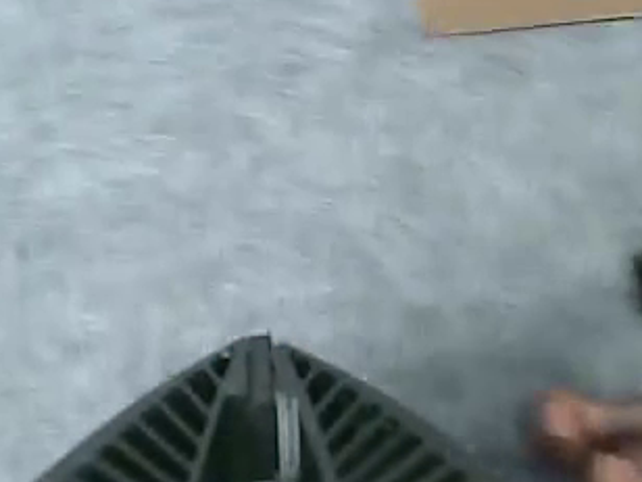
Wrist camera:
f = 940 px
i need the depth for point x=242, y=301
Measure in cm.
23.9 centimeters

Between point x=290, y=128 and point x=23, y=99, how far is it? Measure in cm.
8.0 centimeters

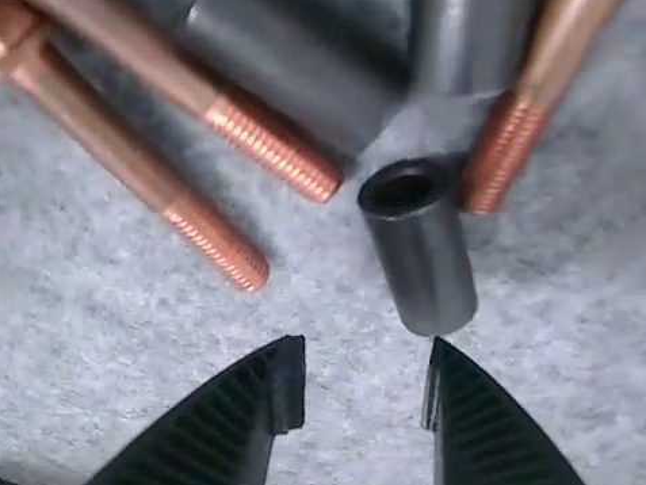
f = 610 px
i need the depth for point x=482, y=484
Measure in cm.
8.6 centimeters

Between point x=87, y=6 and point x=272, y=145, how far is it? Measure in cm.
3.7 centimeters

